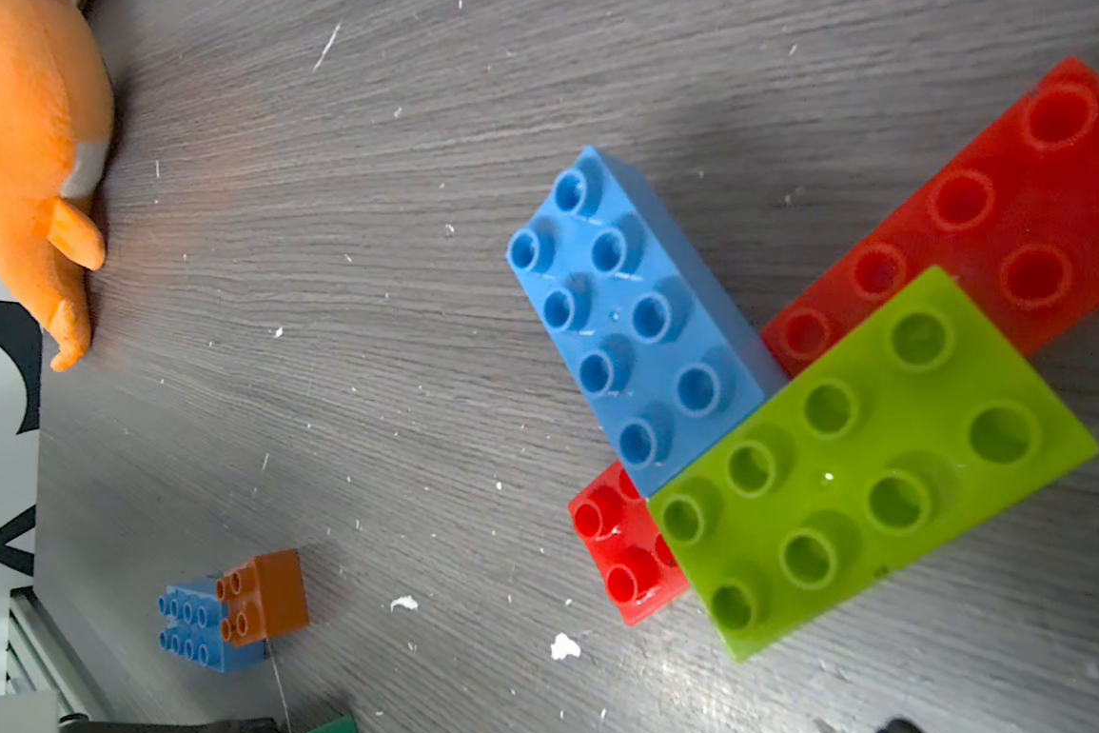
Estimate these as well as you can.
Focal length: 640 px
Prompt: If the toy and the lime brick at (919, 429) were each laid flat in a case, which would need the longer case, the lime brick at (919, 429) or the toy?
Response: The toy

Prompt: Would a small pan to the right move the toy closer to the edge of the picture?
Response: Yes

Prompt: If this photo were flipped top-to-bottom, on which side would the toy appear, left or right?
Response: Left

Prompt: With scissors working up from the picture's bottom, which of the blue brick at (672, 366) or the toy do they reach first?
Response: The blue brick

Prompt: Sorting the toy and the lime brick at (919, 429) by pixel row counted from the top, smallest first, which ends up first in the list: the lime brick at (919, 429) or the toy?
Response: The toy

Prompt: Is more or less of the lime brick at (919, 429) found on the photo's right half than on its left half?
Response: More

